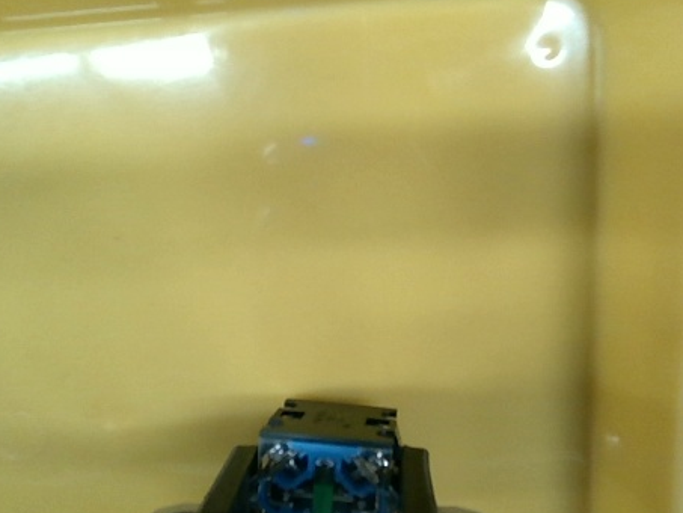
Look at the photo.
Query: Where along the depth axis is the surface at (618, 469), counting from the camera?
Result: 6.7 inches
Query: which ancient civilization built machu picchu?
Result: the inca built machu picchu in the 15th century.
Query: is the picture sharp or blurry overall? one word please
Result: blurry
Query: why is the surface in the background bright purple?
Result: it isn't purple, the background surface is yellow.
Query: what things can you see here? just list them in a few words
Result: yellow tray, blue and black component, dark gripper fingers
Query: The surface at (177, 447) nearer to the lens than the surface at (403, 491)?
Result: No
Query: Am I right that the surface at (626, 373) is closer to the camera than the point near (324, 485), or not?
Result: No
